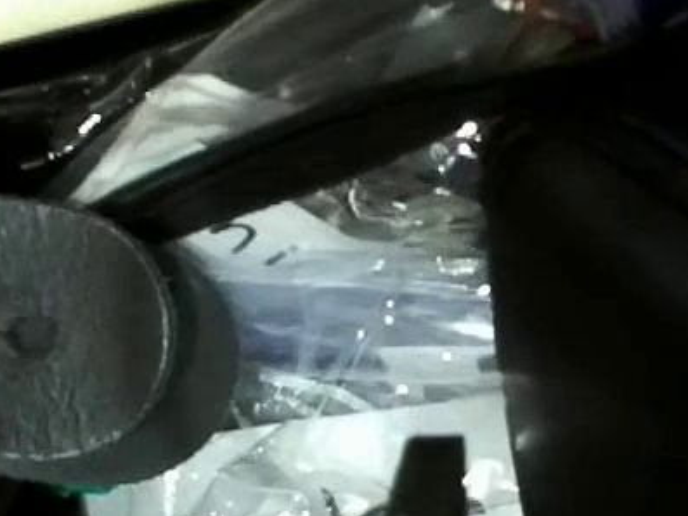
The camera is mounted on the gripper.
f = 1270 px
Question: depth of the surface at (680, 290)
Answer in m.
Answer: 0.18 metres.

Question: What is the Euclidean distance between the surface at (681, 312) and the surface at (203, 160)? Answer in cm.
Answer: 11 centimetres.

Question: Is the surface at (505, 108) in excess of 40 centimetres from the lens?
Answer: No.

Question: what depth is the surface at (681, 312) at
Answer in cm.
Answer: 18 centimetres.

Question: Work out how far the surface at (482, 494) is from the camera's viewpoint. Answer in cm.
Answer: 29 centimetres.

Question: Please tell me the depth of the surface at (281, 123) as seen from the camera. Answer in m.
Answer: 0.24 metres.

